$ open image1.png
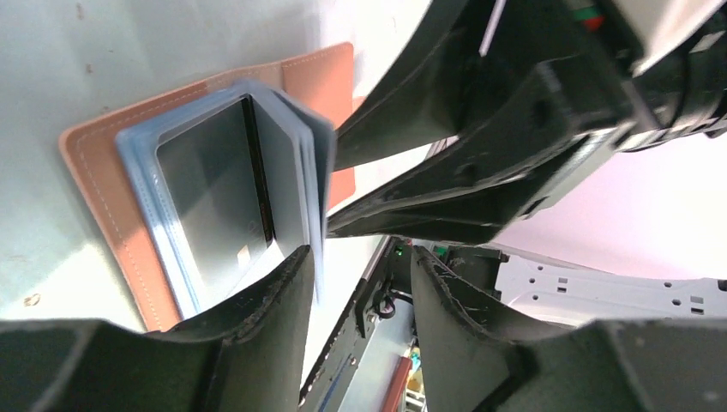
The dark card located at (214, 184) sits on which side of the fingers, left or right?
Going by the photo, left.
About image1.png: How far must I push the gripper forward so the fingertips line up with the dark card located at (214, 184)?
Looks like 1.3 inches.
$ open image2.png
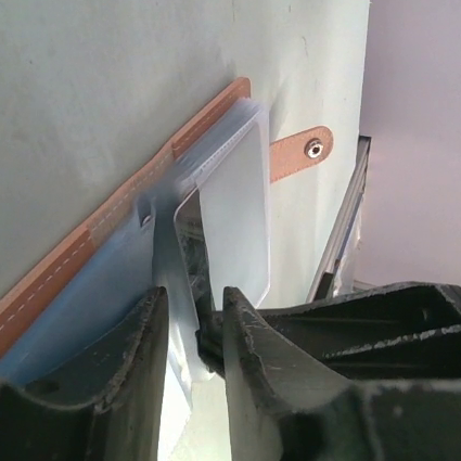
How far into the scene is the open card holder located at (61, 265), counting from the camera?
Maybe 4.1 inches.
